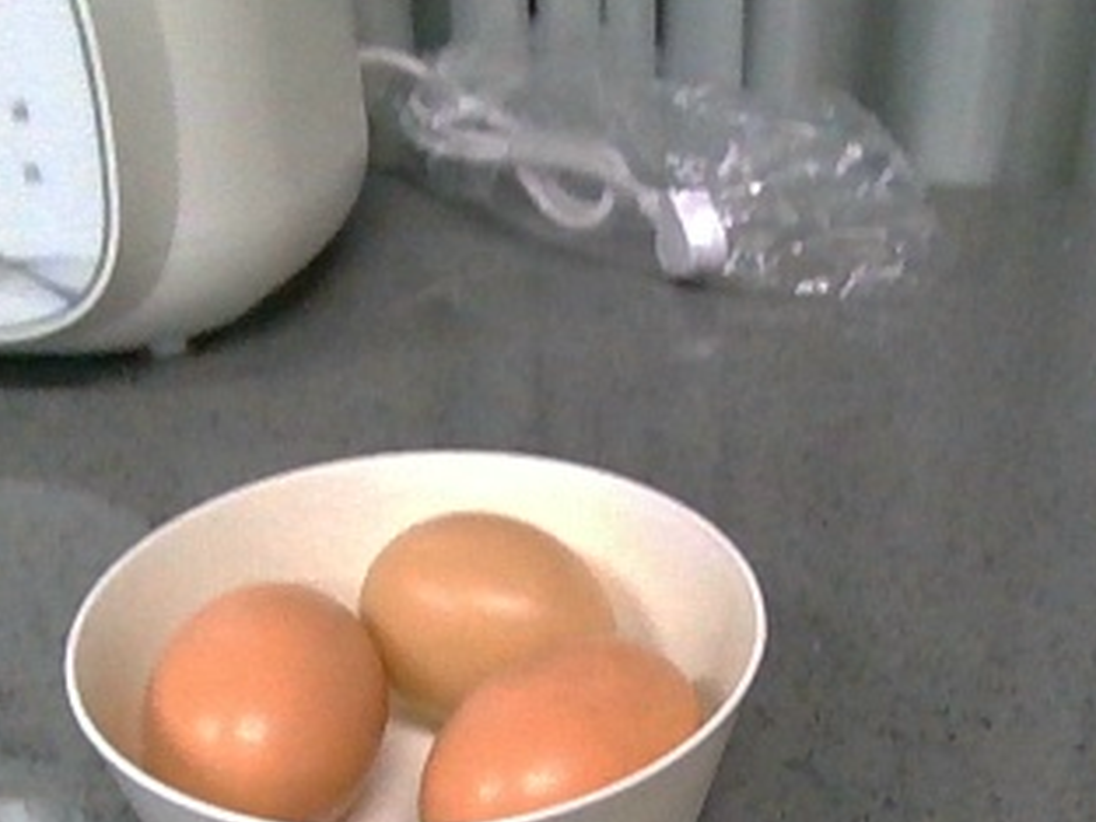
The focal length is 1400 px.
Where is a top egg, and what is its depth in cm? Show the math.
Pixel: (474, 592)
Endpoints: (380, 643), (572, 549)
Size in pixels = √((572 − 380)² + (643 − 549)²) = 214 px
Real size ≈ 4.1 cm
Distance from the camera = focal length × real size ÷ size in pixels = 1400 × 4.1 ÷ 214 = 26.8 cm
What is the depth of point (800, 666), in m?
0.315
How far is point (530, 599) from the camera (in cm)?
25.8
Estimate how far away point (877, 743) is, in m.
0.290
